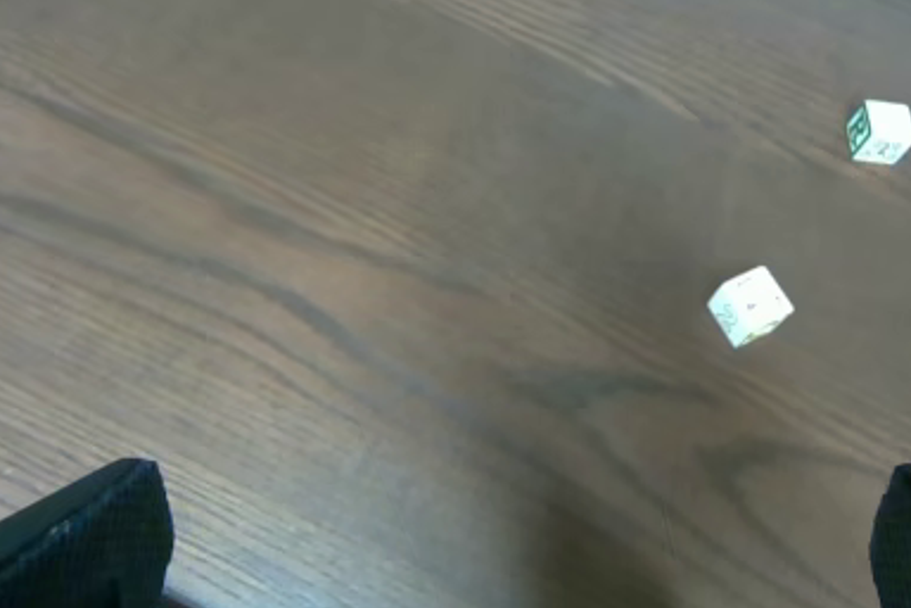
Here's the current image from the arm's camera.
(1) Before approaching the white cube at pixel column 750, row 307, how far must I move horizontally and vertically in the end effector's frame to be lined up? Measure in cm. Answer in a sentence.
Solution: Move the gripper 12.9cm right and 15.4cm down.
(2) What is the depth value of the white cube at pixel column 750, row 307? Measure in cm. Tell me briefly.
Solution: Roughly 42.5cm.
